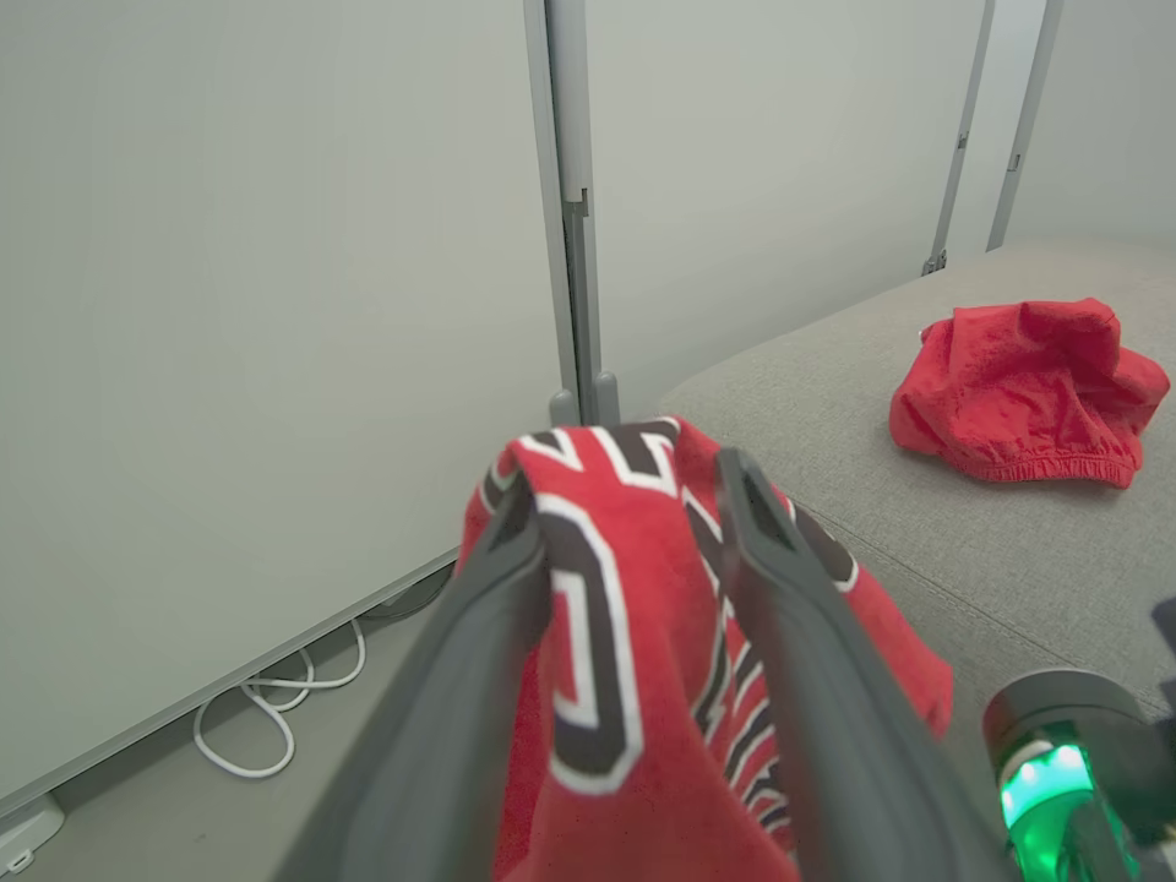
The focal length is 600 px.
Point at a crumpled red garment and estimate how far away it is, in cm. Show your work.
Location: (1024, 387)
Edge pixels: (903, 382), (1164, 397)
Span in the image = √((1164 − 903)² + (397 − 382)²) = 261 px
Actual span ≈ 18.6 cm
Depth = focal length × actual span / span in the image = 600 × 18.6 / 261 = 42.8 cm
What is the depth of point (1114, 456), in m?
0.402
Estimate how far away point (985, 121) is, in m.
1.316
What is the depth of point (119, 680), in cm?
55.8
